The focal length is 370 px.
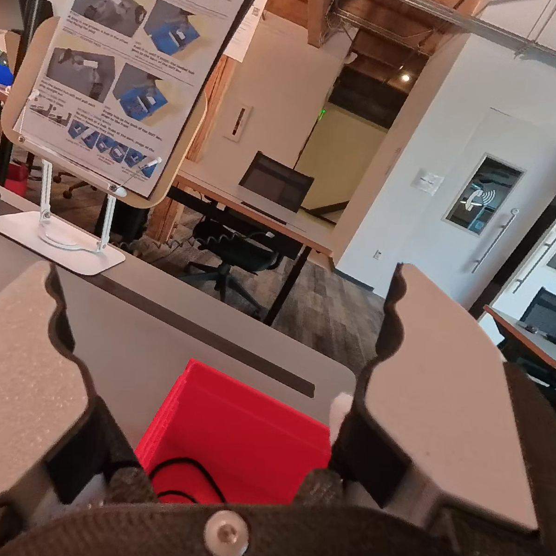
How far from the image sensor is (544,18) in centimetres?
405.7

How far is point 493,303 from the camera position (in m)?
4.727

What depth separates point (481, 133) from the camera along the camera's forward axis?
4458 mm

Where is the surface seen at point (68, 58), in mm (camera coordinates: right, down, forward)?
(-367, -380, 600)

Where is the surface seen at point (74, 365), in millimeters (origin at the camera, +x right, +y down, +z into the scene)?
(-44, 19, 75)

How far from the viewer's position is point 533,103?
4337 millimetres

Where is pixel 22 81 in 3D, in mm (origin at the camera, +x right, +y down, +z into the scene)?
(-457, -348, 603)

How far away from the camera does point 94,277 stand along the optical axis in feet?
2.073

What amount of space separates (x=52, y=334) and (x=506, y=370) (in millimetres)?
102

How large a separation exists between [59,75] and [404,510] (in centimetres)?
77.5

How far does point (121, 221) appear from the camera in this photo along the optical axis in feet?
7.528

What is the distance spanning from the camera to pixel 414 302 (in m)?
0.107

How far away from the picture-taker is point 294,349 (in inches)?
30.36

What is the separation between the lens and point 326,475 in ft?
0.204
